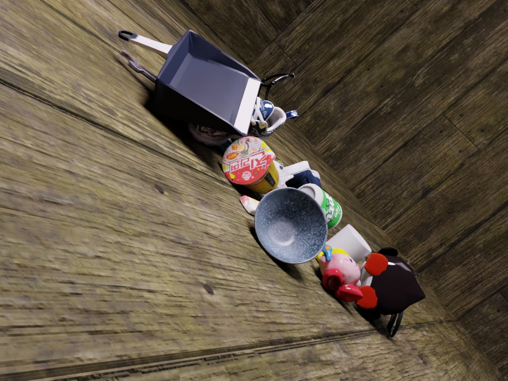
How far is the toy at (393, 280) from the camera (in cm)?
109.8
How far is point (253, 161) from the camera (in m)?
0.936
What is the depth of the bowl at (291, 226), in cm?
85.5
